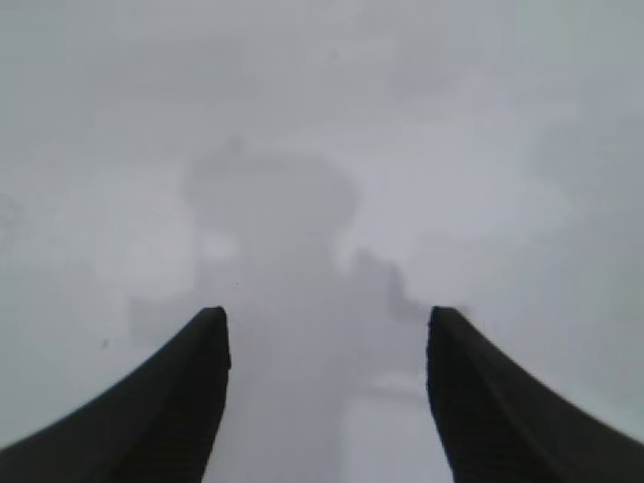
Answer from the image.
- How far from the camera would you say the spot at (171, 361) is? Use millimetres. A rough figure will do. Just the number.
= 94
- How far does the camera sit from the spot at (88, 152)? Use millimetres. A rough figure will do. Just the number.
= 368
- Which lies at a shorter distance from the camera: the spot at (358, 293) or the spot at (75, 46)?
= spot at (358, 293)
- What's the camera depth reading for the spot at (14, 295)? Use millimetres. A rough figure will do. Just the number.
= 350
- The spot at (250, 422): less than 230 mm from camera? True or false?
= False
